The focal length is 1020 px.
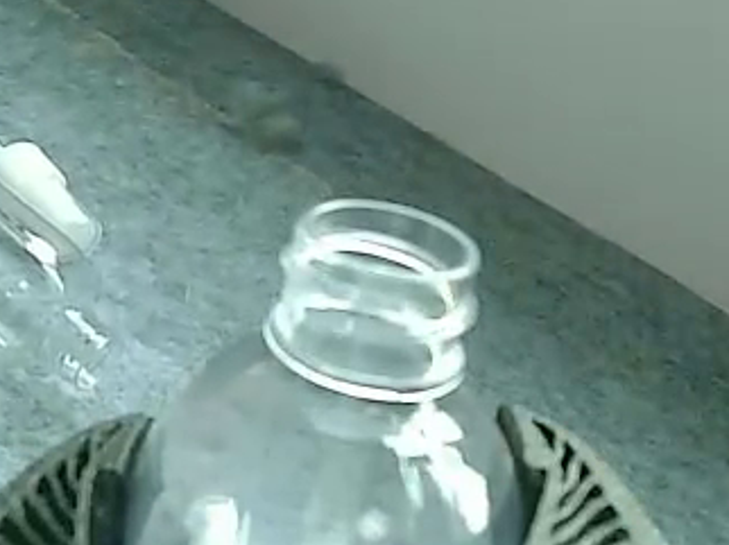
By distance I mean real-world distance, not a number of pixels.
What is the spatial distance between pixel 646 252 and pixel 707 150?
0.180 feet

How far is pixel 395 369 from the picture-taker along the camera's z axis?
0.09 meters

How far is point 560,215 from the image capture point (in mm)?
482

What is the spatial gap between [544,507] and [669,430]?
293 millimetres

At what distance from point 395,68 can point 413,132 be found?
0.03 metres

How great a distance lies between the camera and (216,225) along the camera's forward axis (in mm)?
375

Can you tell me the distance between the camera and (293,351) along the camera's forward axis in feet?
0.33

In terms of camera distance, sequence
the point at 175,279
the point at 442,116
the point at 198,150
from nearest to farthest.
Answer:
1. the point at 175,279
2. the point at 198,150
3. the point at 442,116

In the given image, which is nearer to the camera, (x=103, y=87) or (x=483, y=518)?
(x=483, y=518)

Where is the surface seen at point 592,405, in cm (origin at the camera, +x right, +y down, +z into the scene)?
(8.1, 4.8, 37.3)

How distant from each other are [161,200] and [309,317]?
0.945 ft

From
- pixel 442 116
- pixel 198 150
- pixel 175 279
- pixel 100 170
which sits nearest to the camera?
pixel 175 279

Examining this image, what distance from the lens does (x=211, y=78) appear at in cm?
46.6

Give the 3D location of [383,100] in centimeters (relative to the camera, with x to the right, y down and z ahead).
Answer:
(1.0, -8.6, 51.0)

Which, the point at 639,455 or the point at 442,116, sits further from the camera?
the point at 442,116

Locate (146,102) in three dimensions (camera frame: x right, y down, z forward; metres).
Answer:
(-0.093, -0.072, 0.426)

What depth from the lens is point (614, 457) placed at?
13.92 inches

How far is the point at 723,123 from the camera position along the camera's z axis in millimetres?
438

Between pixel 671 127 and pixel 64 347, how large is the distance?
0.28 m

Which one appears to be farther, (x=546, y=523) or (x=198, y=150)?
(x=198, y=150)

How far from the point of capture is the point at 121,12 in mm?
485

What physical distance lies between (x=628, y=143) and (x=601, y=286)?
67 mm

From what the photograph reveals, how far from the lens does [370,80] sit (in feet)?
1.67
